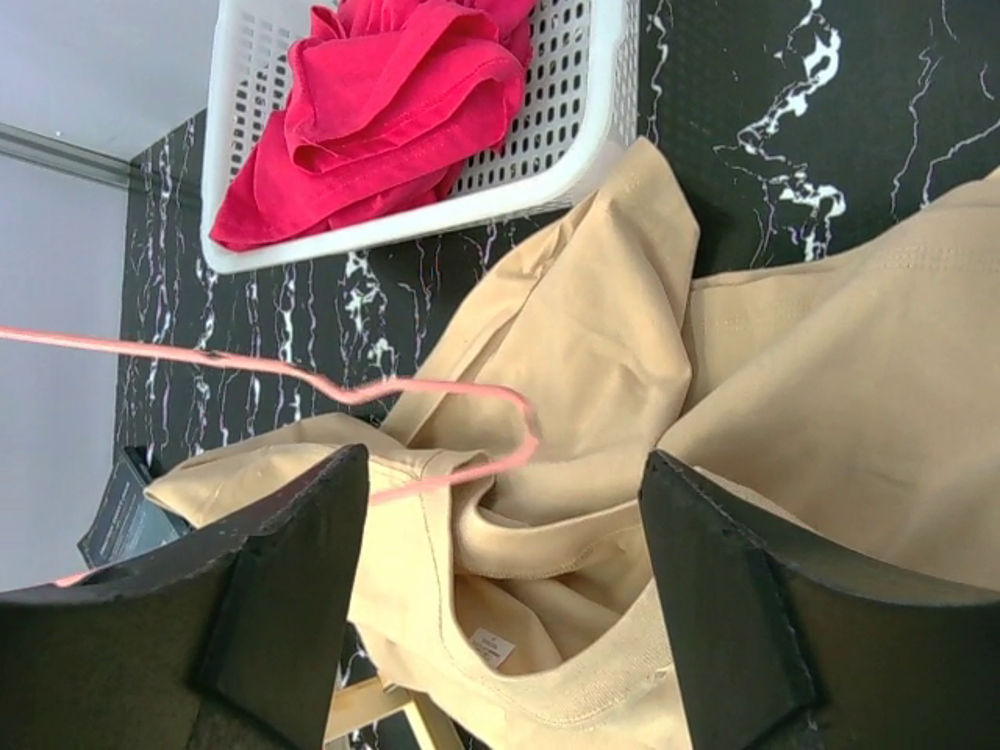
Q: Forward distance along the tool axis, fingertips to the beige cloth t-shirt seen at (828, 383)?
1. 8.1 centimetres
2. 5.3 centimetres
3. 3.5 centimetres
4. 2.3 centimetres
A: 1
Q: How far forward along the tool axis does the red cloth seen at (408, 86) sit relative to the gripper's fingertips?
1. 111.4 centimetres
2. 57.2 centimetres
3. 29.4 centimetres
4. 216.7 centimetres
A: 3
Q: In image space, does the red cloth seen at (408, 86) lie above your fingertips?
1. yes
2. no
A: 1
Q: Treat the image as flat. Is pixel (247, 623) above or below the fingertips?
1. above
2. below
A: 2
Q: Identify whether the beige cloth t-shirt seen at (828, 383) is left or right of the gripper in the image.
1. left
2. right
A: 2
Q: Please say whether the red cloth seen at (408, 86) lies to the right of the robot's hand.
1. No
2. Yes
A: 1
